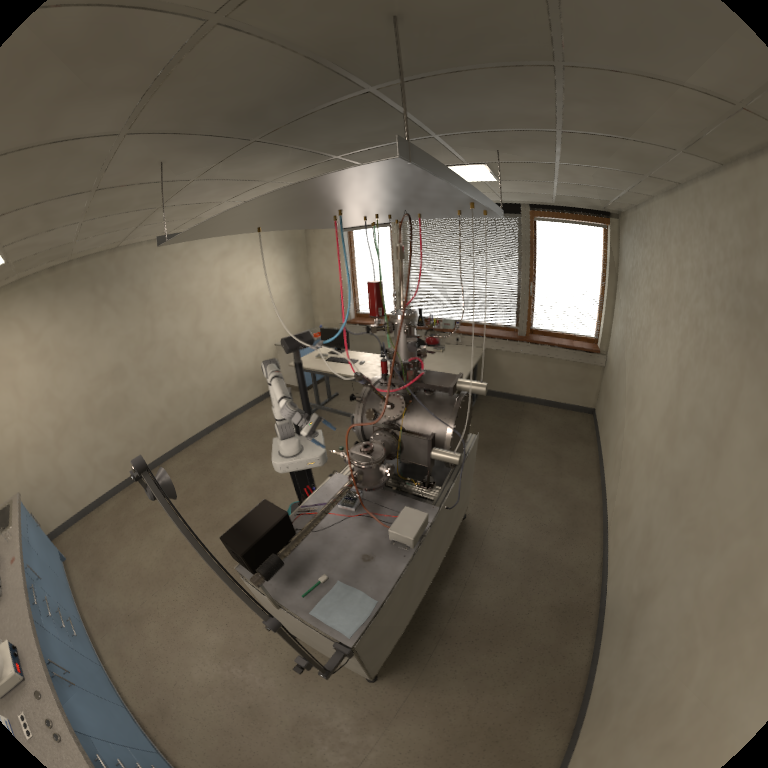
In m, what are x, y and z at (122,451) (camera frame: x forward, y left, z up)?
(2.694, 3.135, -0.809)

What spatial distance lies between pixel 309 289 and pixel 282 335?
101.2 cm

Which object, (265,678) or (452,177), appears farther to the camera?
(265,678)

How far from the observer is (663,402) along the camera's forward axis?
1.426 m

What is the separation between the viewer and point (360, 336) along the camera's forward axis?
5122 mm

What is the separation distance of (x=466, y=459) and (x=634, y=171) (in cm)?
211.6

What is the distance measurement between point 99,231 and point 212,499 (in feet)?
8.946

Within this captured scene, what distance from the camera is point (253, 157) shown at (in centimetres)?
118.4

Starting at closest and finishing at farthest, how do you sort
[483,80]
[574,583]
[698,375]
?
[483,80] → [698,375] → [574,583]

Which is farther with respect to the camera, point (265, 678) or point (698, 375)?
point (265, 678)

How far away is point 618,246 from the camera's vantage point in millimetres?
2672

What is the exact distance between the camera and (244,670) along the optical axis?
121.7cm

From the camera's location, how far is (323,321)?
17.684 feet

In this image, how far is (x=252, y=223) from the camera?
1082 millimetres

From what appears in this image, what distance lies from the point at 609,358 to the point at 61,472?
21.720 feet

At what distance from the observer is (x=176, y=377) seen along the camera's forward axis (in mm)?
3309

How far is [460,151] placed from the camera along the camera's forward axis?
1375 millimetres

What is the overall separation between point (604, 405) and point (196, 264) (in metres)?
5.409

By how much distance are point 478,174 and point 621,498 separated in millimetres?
2752

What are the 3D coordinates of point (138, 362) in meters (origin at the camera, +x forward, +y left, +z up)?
(2.807, 2.879, 0.252)

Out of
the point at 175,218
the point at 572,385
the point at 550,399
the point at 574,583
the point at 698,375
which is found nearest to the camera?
the point at 698,375

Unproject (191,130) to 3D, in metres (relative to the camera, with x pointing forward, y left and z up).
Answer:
(0.697, 0.708, 0.932)

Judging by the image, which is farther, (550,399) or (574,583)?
(550,399)
